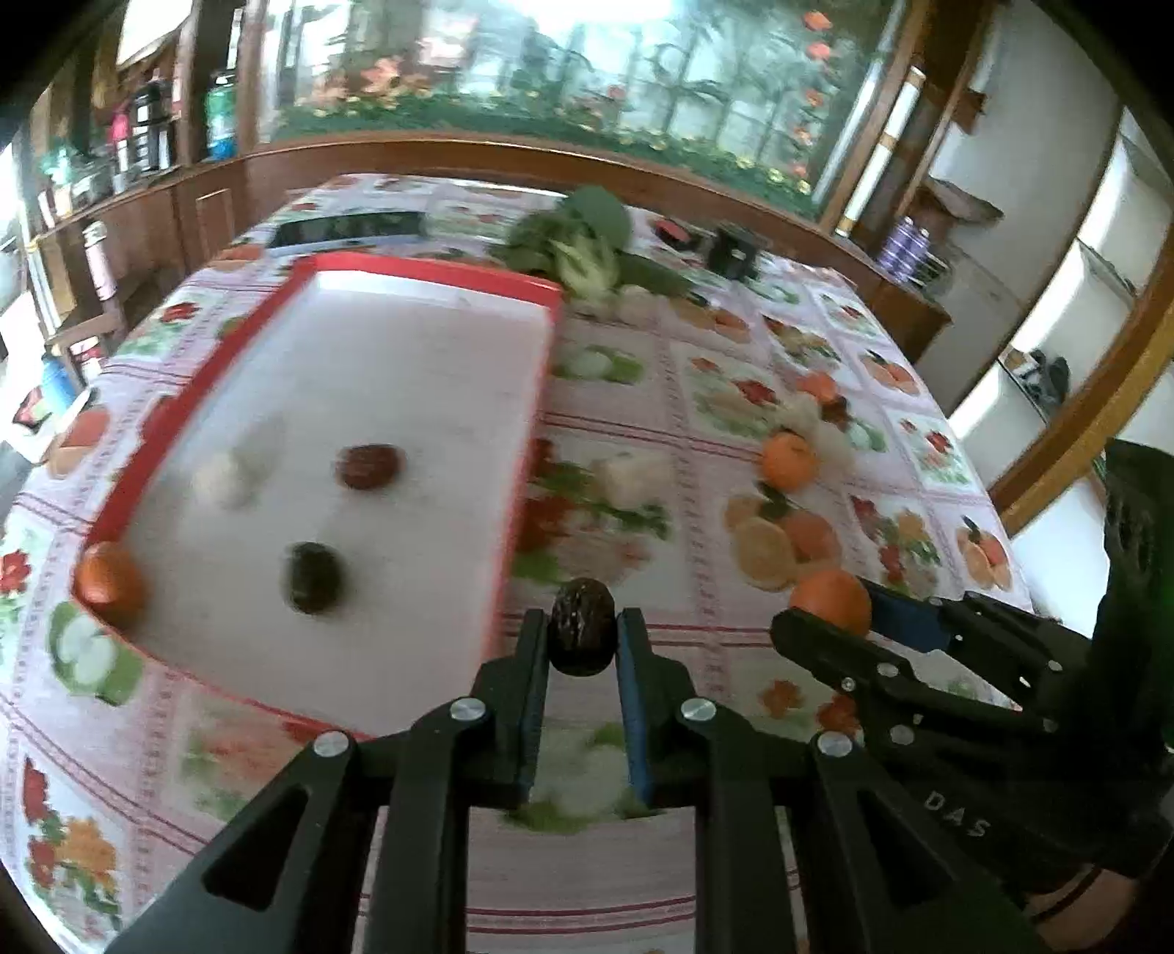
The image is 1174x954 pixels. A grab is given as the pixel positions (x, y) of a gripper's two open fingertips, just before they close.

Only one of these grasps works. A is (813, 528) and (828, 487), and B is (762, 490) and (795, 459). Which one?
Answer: B

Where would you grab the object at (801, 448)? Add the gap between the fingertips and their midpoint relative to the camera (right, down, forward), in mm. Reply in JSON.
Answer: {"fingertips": [[736, 434], [819, 517]], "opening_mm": 75, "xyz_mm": [125, -20, 265]}

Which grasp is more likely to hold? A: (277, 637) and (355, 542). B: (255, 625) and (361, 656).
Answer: A

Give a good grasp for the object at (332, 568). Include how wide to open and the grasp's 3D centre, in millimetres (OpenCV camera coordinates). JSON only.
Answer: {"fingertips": [[272, 583], [366, 591]], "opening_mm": 44, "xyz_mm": [-107, 33, 160]}

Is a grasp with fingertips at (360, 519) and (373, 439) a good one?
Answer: Yes

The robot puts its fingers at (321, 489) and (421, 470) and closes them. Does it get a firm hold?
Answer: Yes

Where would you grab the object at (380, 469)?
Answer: [[324, 510], [412, 443]]

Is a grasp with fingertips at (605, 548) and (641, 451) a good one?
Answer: Yes

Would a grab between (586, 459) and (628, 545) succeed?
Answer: Yes

